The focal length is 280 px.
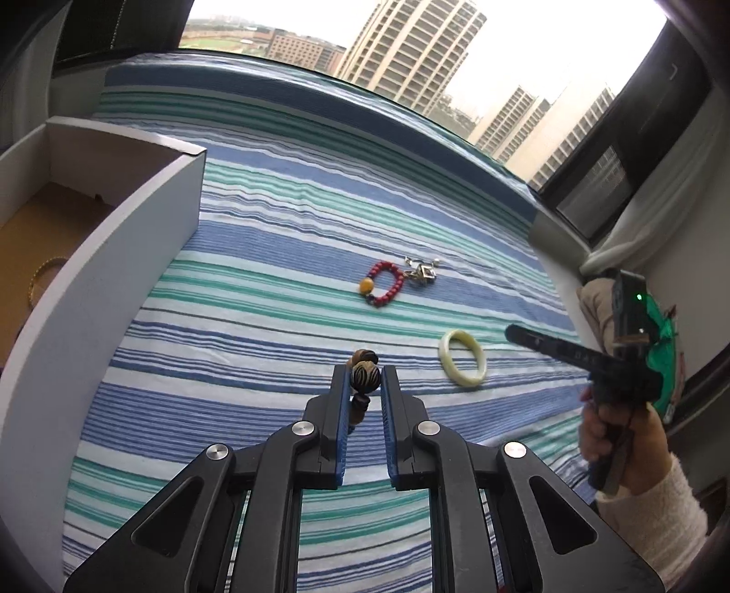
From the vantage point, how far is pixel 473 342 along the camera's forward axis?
0.358 meters

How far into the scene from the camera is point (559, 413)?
37.7 centimetres

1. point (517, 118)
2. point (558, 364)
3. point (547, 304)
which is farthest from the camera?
point (517, 118)

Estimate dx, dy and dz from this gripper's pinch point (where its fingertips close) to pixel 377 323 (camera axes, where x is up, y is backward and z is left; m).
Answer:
(0.012, -0.184, -0.017)

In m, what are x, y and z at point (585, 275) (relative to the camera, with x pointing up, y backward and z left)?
(0.130, -1.005, -1.039)

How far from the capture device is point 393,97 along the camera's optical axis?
0.604m

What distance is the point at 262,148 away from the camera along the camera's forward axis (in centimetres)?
43.1

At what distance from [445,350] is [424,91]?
68.9 centimetres

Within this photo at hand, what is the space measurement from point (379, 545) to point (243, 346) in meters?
0.212

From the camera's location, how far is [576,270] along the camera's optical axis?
103.5cm

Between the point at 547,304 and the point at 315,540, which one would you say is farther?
the point at 547,304

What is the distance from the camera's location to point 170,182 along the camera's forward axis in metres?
0.174

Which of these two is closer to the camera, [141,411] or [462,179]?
[141,411]

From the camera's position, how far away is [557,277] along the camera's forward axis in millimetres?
797

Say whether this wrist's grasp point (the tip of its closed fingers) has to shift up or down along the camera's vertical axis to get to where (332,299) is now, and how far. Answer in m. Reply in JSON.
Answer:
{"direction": "up", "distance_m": 0.039}

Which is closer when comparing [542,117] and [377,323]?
[377,323]

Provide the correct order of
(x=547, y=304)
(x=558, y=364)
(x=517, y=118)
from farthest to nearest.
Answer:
(x=517, y=118), (x=547, y=304), (x=558, y=364)

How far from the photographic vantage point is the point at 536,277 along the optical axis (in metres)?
0.662

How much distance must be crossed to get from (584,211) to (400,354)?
1.305 metres

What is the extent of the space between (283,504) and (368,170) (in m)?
0.592

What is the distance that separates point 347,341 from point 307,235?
15.1 centimetres

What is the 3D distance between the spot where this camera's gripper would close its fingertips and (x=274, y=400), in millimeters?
121

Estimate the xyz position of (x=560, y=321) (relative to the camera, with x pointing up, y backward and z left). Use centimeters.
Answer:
(-4.6, -58.8, -50.2)

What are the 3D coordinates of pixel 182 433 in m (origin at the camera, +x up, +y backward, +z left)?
(-0.097, -0.163, 0.134)

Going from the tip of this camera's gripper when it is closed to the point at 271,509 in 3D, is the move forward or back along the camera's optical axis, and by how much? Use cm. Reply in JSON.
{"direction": "back", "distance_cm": 8.7}

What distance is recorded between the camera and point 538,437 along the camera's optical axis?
32.3cm

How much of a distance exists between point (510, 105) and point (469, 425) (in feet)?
2.925
